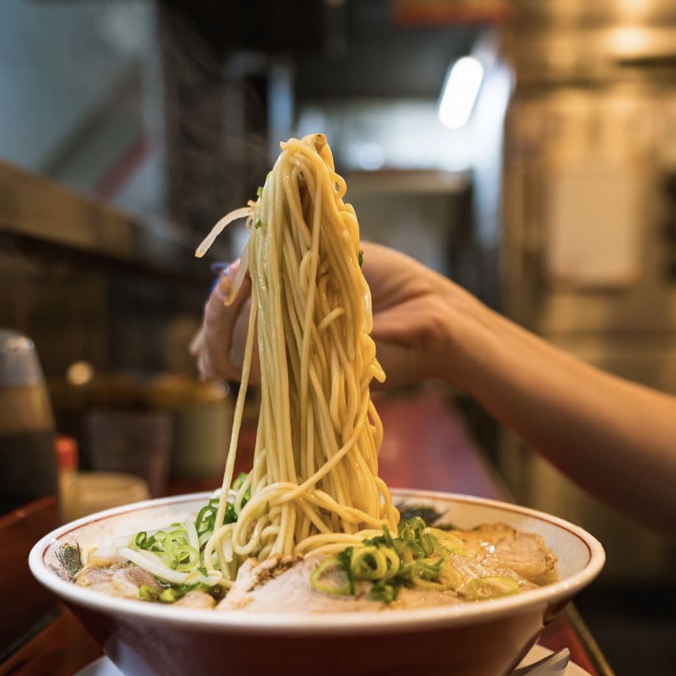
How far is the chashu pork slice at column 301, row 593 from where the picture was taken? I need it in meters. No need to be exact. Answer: 0.44 m.
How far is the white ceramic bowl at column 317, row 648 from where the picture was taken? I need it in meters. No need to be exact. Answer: 0.39 m.
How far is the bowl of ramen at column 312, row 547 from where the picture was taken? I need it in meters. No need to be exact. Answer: 0.50 m.
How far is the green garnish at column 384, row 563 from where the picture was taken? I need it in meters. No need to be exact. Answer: 0.45 m.
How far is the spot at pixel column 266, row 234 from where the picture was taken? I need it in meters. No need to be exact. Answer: 0.50 m.
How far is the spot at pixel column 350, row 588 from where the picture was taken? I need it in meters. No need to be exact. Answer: 0.44 m.
